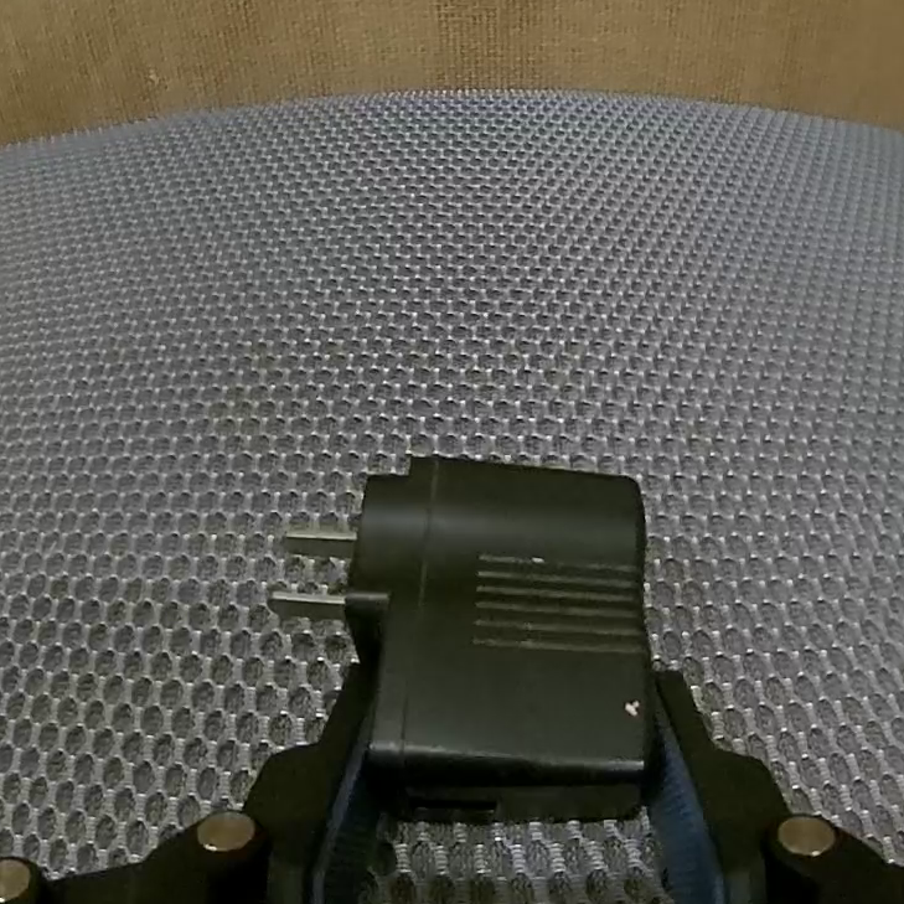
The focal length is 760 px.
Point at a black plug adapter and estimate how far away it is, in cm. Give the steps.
Location: (494, 616)
Edge pixels: (462, 460), (462, 816)
Size in the image = 816 - 460 = 356 px
True size: about 5.8 cm
Distance = focal length * true size / size in the image = 760 * 5.8 / 356 = 12.4 cm
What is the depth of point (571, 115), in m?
0.26
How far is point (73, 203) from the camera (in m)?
0.21
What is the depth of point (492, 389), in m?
0.17
